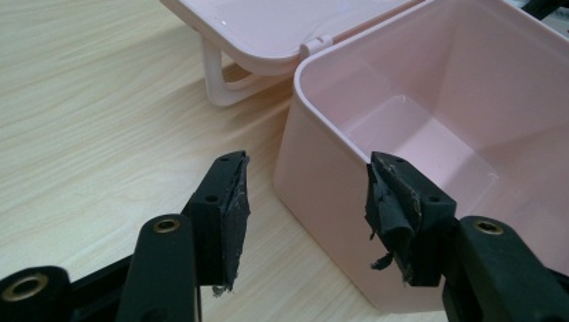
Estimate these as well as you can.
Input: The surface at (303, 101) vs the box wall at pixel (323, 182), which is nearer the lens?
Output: the surface at (303, 101)
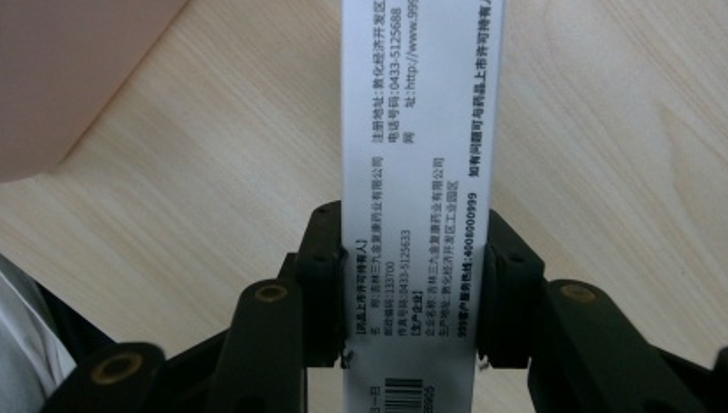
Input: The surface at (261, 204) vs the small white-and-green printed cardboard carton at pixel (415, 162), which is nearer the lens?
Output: the small white-and-green printed cardboard carton at pixel (415, 162)
